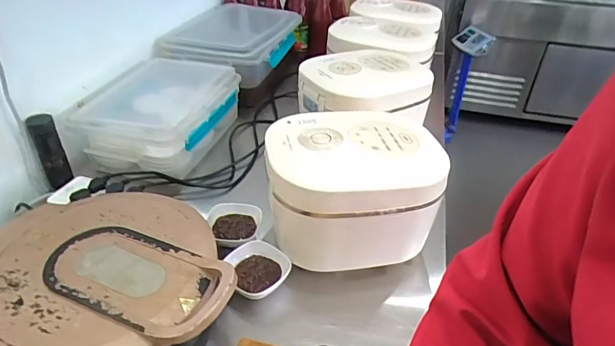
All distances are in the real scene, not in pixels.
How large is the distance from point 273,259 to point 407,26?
82.5 centimetres

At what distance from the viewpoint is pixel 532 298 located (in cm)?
28.6

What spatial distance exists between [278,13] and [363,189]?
0.990 m

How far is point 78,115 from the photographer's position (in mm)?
871

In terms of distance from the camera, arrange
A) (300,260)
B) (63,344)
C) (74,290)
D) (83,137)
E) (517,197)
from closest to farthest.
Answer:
1. (517,197)
2. (63,344)
3. (74,290)
4. (300,260)
5. (83,137)

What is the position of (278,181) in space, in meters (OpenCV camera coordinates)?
(-0.043, 0.012, 0.610)

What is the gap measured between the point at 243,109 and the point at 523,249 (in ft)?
3.134

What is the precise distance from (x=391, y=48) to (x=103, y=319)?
86.7cm

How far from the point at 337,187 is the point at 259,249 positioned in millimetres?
214

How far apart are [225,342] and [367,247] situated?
0.832 ft

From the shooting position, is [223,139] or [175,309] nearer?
[175,309]

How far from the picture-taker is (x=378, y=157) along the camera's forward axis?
2.094 feet

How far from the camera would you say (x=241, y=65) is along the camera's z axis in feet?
3.748

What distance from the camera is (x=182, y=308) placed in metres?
0.537

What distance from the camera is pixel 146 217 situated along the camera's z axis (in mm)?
664

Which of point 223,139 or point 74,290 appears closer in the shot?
point 74,290

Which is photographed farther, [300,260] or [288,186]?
[300,260]

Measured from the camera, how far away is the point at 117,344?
1.603 feet

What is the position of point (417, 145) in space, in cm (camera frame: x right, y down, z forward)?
(17.7, -4.4, 68.0)

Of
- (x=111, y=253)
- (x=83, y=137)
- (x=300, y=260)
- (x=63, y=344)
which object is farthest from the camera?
(x=83, y=137)

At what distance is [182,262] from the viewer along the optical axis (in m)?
0.589

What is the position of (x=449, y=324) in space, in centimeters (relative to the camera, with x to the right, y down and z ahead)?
(11.2, 12.0, 33.3)

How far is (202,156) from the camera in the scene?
3.293 feet
